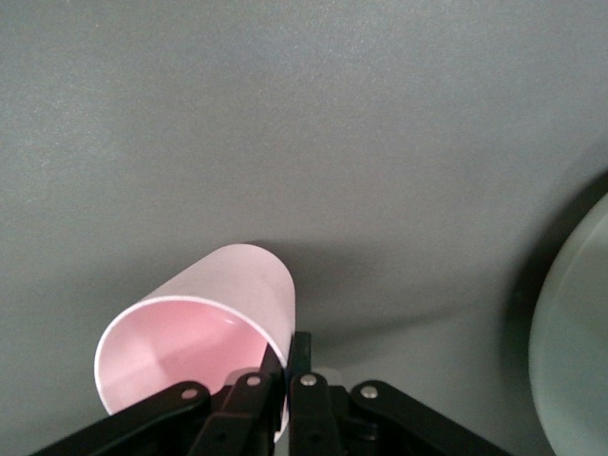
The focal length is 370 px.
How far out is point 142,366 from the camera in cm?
14.6

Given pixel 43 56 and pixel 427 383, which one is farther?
pixel 427 383

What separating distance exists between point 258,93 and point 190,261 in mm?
103

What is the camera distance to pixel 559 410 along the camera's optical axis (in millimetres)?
194

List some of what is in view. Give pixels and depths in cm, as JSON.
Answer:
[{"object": "cup", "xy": [204, 328], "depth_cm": 18.8}]

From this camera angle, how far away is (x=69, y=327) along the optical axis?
8.63 inches

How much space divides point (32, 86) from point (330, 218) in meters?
0.174

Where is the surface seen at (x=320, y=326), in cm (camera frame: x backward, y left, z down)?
(-22.5, -0.9, 5.9)

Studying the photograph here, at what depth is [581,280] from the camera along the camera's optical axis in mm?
181

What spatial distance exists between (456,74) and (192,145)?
15.0cm

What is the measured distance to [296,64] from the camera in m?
0.195

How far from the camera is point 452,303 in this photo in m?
0.225

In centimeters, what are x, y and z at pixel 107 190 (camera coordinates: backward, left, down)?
(-20.5, 11.1, -2.2)

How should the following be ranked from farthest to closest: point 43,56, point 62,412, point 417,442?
point 62,412 > point 43,56 > point 417,442

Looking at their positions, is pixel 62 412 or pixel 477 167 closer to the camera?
pixel 477 167

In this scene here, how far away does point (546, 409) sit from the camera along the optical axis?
205mm

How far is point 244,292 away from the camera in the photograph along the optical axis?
134 mm

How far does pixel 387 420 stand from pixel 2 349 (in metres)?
0.240
